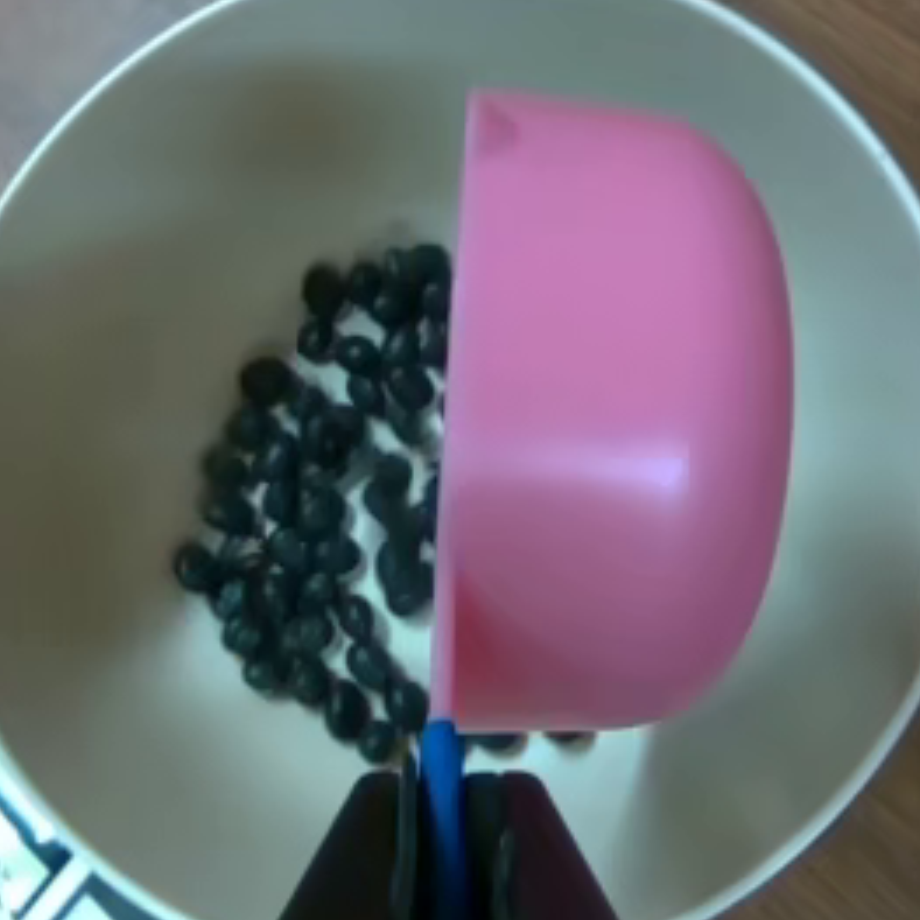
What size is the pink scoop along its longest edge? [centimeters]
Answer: 5.3 cm
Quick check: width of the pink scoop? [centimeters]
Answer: 2.8 cm
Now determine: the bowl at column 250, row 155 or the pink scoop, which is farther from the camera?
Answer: The bowl
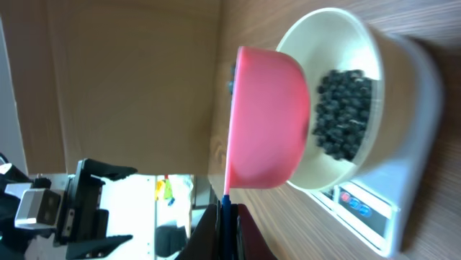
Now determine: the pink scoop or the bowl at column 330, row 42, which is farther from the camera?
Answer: The bowl
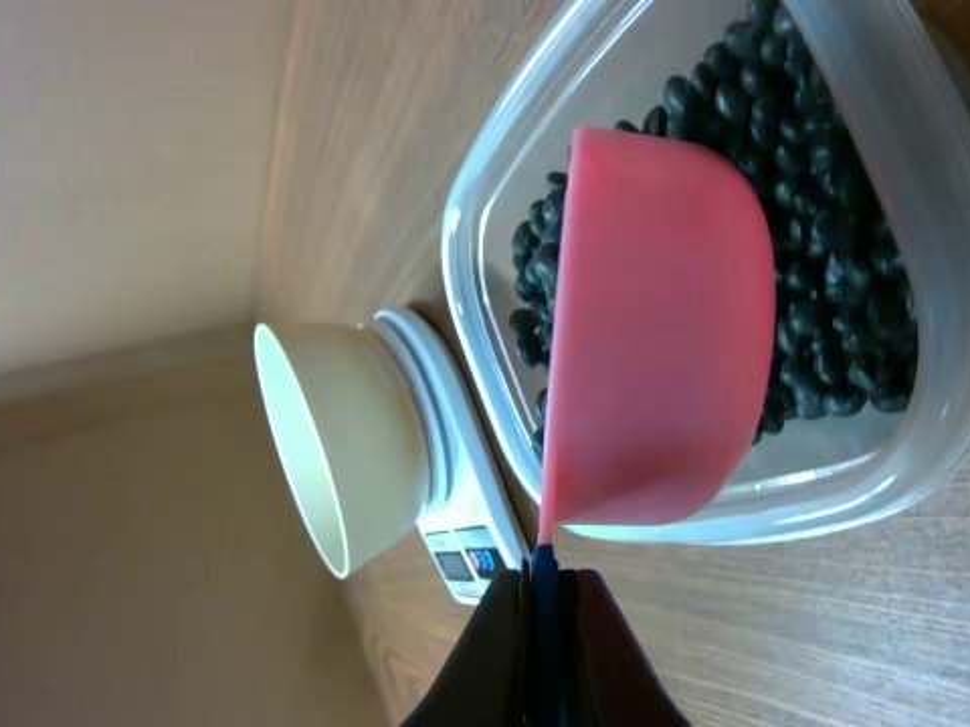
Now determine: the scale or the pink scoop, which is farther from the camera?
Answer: The scale
